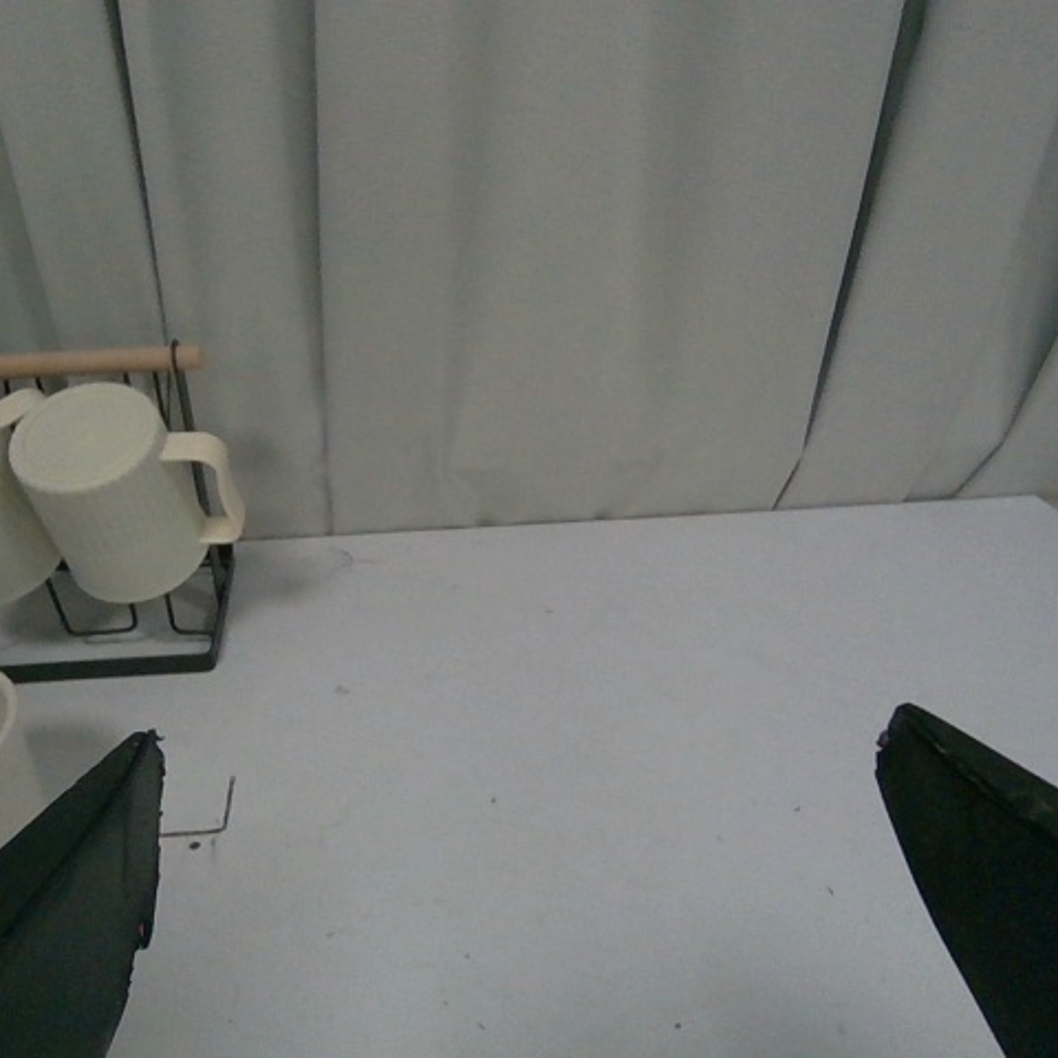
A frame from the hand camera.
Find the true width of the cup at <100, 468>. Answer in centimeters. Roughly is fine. 9 cm
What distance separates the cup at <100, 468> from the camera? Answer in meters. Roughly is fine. 0.42 m
